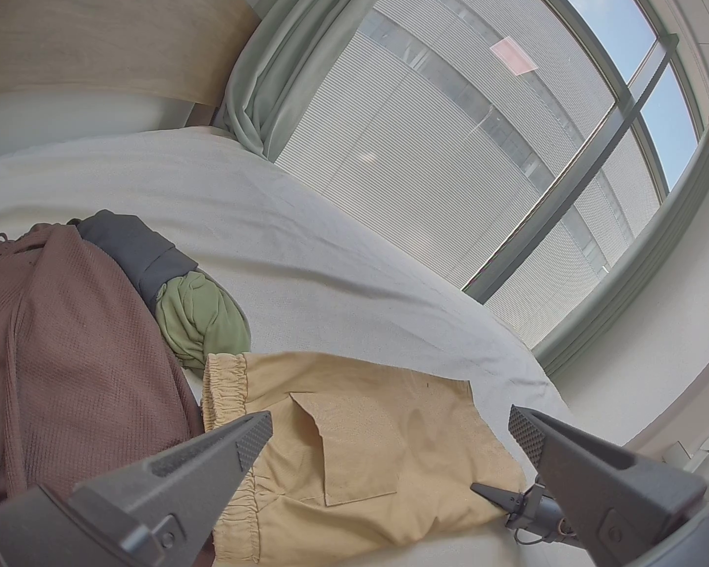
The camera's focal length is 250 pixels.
the spot at (365, 196) distance from viewpoint (cm): 121.0
dist the spot at (477, 173) to the spot at (544, 158) (cm): 44.1
lens-to-spot at (177, 264) distance (cm): 26.0
the spot at (544, 158) depth (cm): 108.4
distance camera to the spot at (477, 173) (cm): 114.9
dist the spot at (177, 264) to the spot at (428, 165) (cm): 117.6
